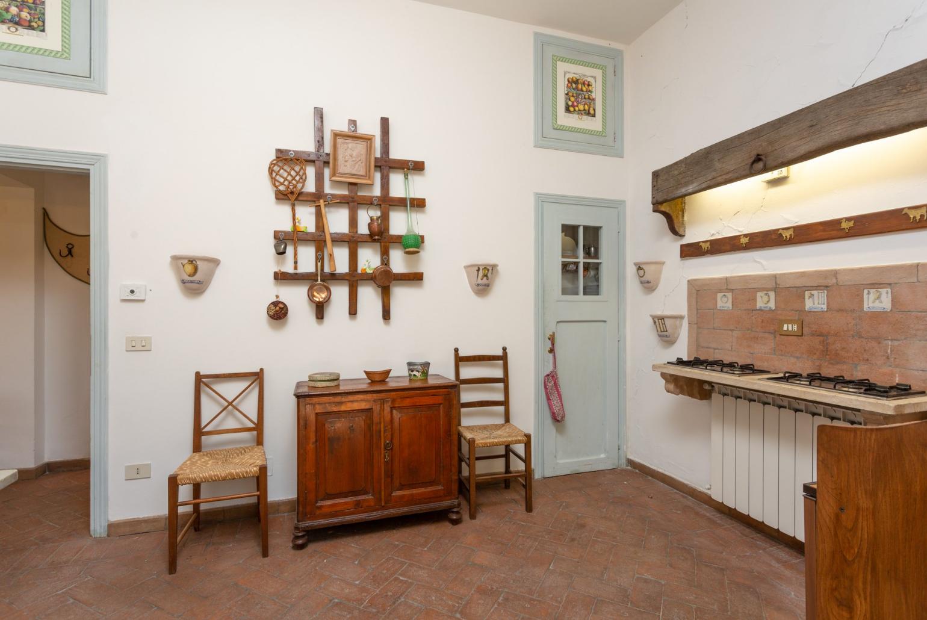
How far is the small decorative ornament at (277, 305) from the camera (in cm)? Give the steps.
Edges: (277, 270), (277, 321)
Real span: about 31.6 cm
Apparent span = 321 - 270 = 51 px
Focal length: about 430 px
Distance from the camera = focal length * real span / apparent span = 430 * 31.6 / 51 = 266.4 cm
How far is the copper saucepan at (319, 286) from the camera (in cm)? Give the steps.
Edges: (319, 252), (319, 305)
Real span: about 33.4 cm
Apparent span = 305 - 252 = 53 px
Distance from the camera = focal length * real span / apparent span = 430 * 33.4 / 53 = 271.0 cm
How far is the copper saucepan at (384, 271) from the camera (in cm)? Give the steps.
Edges: (385, 255), (385, 287)
Real span: about 20.9 cm
Apparent span = 287 - 255 = 32 px
Distance from the camera = focal length * real span / apparent span = 430 * 20.9 / 32 = 280.8 cm
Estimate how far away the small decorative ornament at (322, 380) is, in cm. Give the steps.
Edges: (307, 379), (339, 379)
Real span: about 18.5 cm
Apparent span = 339 - 307 = 32 px
Distance from the camera = focal length * real span / apparent span = 430 * 18.5 / 32 = 248.6 cm
